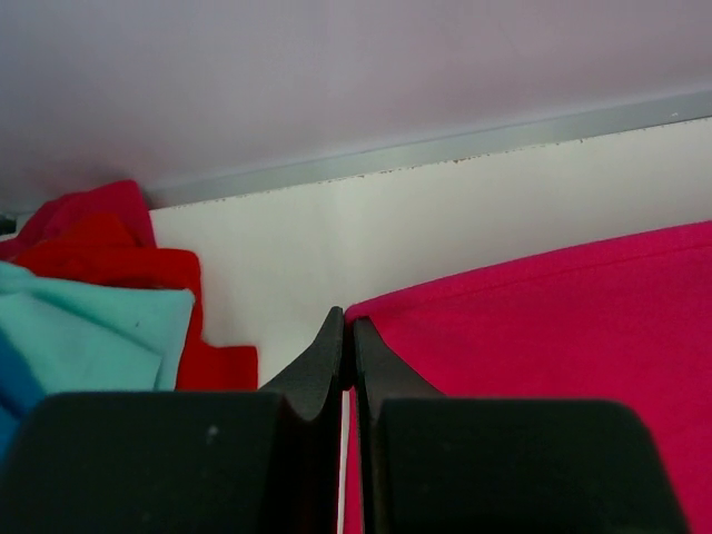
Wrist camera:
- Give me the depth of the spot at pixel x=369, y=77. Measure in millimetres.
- 278 mm
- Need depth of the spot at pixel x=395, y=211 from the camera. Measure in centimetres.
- 32.4 cm
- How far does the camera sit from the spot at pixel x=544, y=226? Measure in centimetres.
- 31.2 cm
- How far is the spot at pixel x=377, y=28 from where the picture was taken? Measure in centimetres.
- 24.2 cm
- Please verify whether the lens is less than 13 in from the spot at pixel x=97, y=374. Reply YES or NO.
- YES
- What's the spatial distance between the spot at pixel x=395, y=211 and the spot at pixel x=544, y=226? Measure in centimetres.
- 10.7 cm
